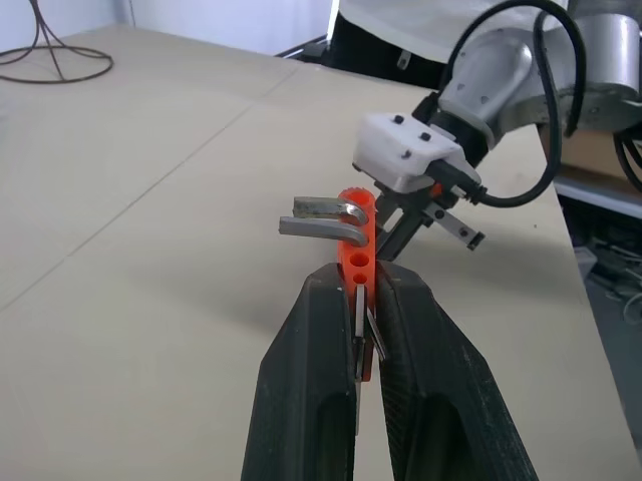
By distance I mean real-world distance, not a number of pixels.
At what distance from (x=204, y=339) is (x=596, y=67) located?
0.289 m

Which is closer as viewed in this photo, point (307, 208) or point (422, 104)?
point (307, 208)

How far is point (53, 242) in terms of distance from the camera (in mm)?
297

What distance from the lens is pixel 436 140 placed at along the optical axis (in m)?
0.230

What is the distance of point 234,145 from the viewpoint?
437 mm

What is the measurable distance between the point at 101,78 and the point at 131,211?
341mm

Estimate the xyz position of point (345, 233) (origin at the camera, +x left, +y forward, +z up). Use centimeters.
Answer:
(-0.6, 9.5, 0.2)

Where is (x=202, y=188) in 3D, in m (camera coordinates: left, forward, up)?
(0.111, 0.368, 0.050)

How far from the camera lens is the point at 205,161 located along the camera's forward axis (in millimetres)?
405

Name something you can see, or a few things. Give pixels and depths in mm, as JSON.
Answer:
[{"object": "orange holder", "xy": [367, 272], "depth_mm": 90}]

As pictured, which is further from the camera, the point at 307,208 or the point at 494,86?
the point at 494,86

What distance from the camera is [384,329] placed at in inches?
3.00

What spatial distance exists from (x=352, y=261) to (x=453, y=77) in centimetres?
22.6

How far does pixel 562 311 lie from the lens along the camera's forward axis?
287mm

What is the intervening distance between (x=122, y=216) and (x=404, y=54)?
59.9cm

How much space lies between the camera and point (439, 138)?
0.232 m

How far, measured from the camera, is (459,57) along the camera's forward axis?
278 millimetres

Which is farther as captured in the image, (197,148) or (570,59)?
(197,148)
